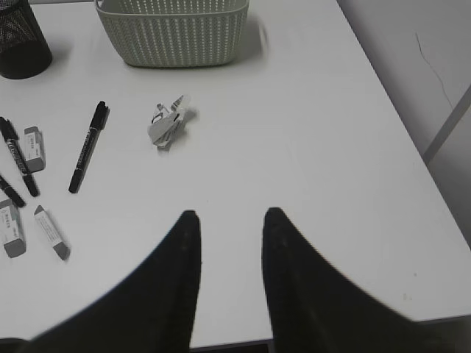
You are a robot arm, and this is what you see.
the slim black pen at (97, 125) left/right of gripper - left
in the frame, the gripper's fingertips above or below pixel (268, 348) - above
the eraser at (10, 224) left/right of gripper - left
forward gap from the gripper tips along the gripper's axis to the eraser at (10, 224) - 201 mm
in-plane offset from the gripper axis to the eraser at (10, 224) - 211 mm left, 126 mm down
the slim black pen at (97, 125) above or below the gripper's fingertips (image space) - above
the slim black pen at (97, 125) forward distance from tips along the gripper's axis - 320 mm
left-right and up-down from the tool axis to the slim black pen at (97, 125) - 158 mm left, 66 mm down
